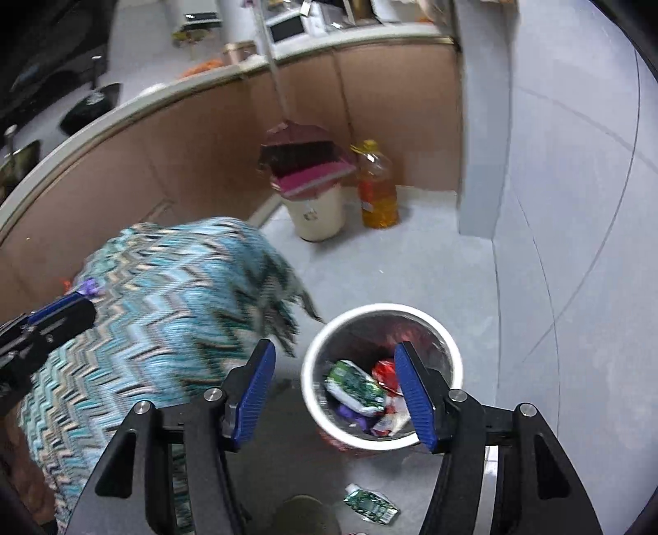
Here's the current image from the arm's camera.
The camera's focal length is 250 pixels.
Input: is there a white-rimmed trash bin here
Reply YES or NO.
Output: YES.
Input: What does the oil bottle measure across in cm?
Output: Around 13.5 cm across.
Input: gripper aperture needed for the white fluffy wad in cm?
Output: I don't see a white fluffy wad.
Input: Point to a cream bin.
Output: 317,215
